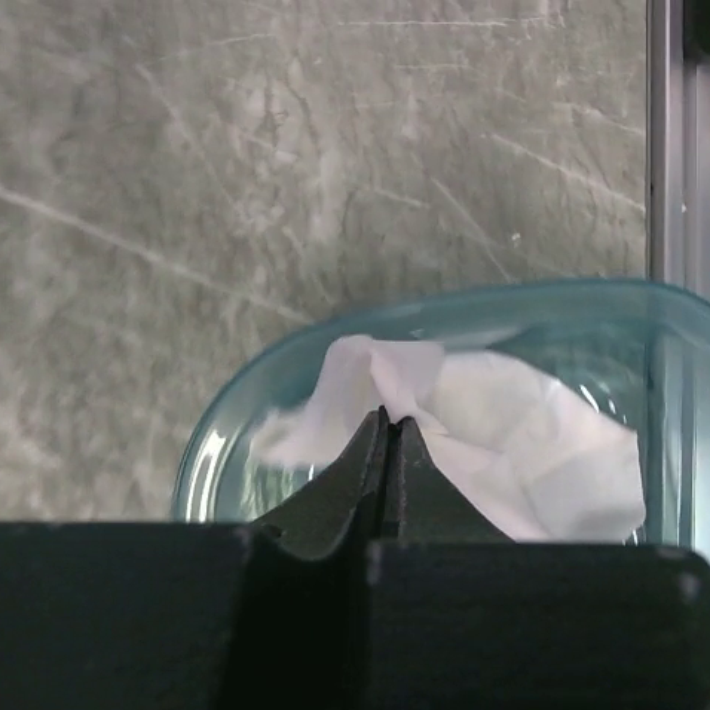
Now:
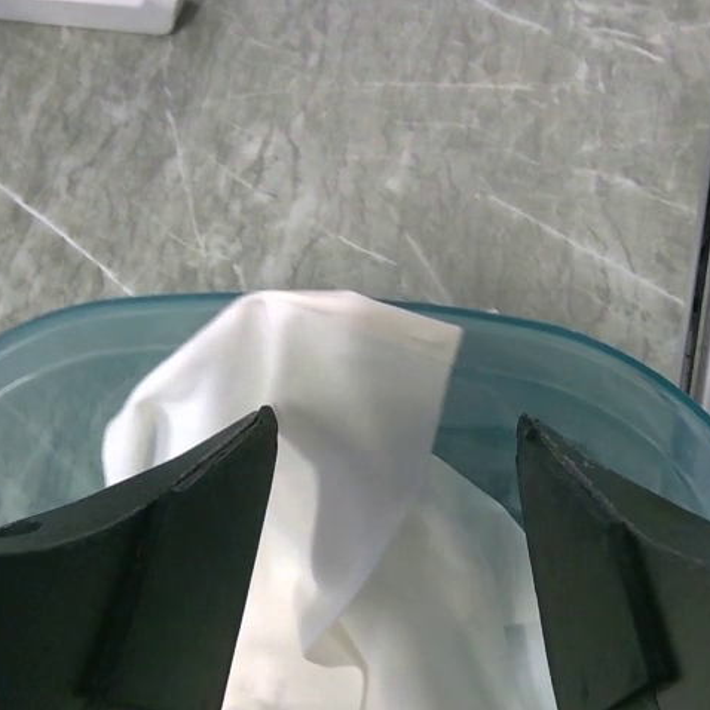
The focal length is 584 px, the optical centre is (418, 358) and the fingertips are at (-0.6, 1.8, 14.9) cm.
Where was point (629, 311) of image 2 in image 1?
[610, 220]
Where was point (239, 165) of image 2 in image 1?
[249, 124]
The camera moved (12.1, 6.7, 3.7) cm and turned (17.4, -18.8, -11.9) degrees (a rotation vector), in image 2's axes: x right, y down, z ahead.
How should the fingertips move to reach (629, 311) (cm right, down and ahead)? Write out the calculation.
Match in image 1: (610, 220)
Lens distortion: small
With the camera's turn undone = (610, 220) rotated by (-17.4, 18.8, 11.9) degrees = (863, 464)
Disparity in x = 863 − 629 = 234 px
Pixels from centre = 863 − 418 = 445 px
Depth = (focal length × move right − pixels from centre × move ahead) / disparity = (584 × 12.1 − 445 × 3.7) / 234 = (7066.4 − 1646.5) / 234 = 5419.9 / 234 = 23.2 cm
Right of the camera = (x − centre x) × depth / focal length = (629 − 418) × 23.2 / 584 = 8.4 cm
Down from the camera = (y − centre y) × depth / focal length = (311 − 358) × 23.2 / 584 = -1.9 cm
From the fingertips = (right, down, depth) − fingertips = (8.4, -1.9, 23.2) − (-0.6, 1.8, 14.9) = (9.0, -3.7, 8.3) cm
Between the fingers? no
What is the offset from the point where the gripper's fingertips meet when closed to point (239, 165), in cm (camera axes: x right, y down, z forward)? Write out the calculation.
Match in image 1: (249, 124)
Lens distortion: small
With the camera's turn undone = (249, 124) rotated by (-17.4, 18.8, 11.9) degrees = (479, 309)
Disparity in x = 479 − 239 = 240 px
Pixels from centre = 479 − 418 = 61 px
Depth = (focal length × move right − pixels from centre × move ahead) / disparity = (584 × 12.1 − 61 × 3.7) / 240 = (7066.4 − 225.7) / 240 = 6840.7 / 240 = 28.5 cm
Right of the camera = (x − centre x) × depth / focal length = (239 − 418) × 28.5 / 584 = -8.7 cm
Down from the camera = (y − centre y) × depth / focal length = (165 − 358) × 28.5 / 584 = -9.4 cm
From the fingertips = (right, down, depth) − fingertips = (-8.7, -9.4, 28.5) − (-0.6, 1.8, 14.9) = (-8.1, -11.2, 13.6) cm
Between the fingers? no
